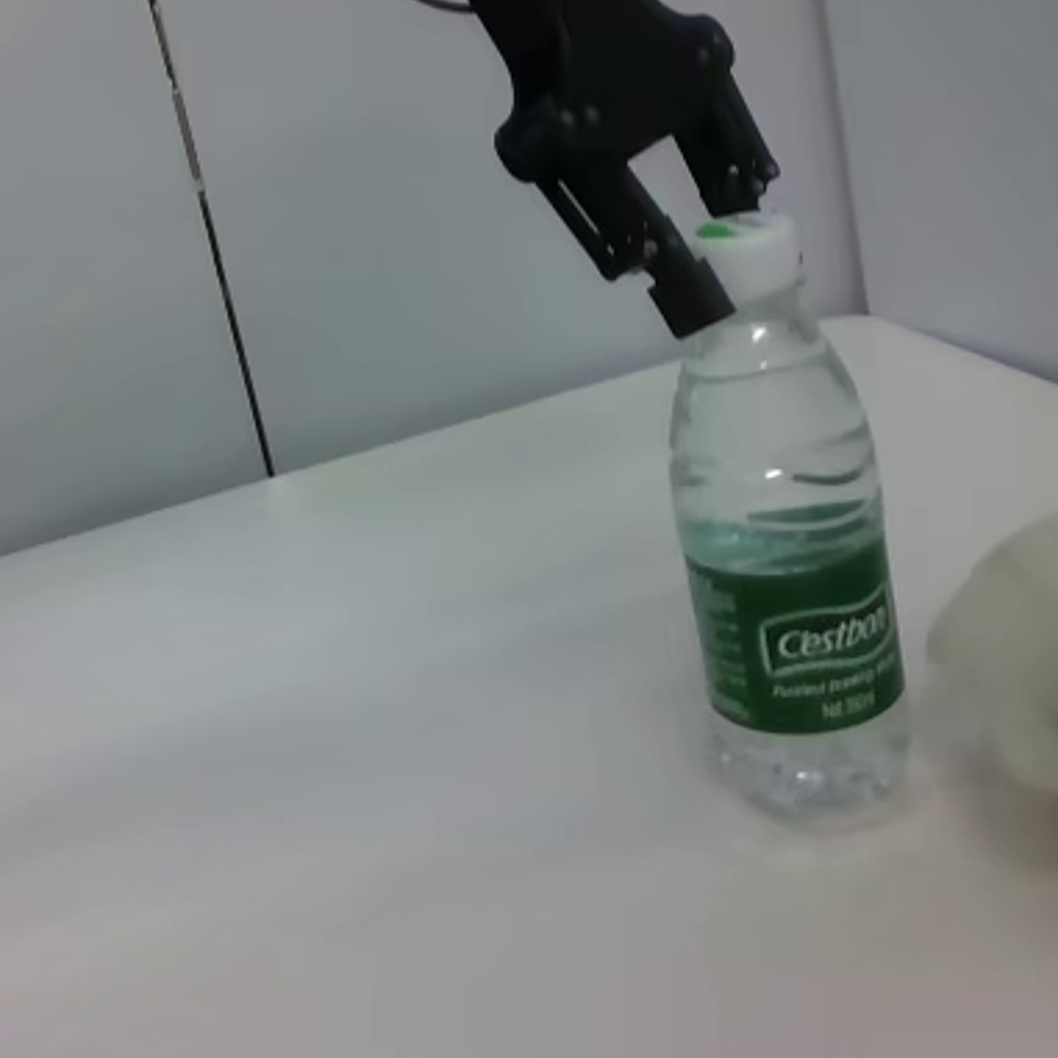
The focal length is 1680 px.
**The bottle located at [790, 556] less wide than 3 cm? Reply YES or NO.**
NO

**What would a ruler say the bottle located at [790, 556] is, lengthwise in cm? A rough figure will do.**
18 cm

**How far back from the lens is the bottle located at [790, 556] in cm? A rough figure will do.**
48 cm

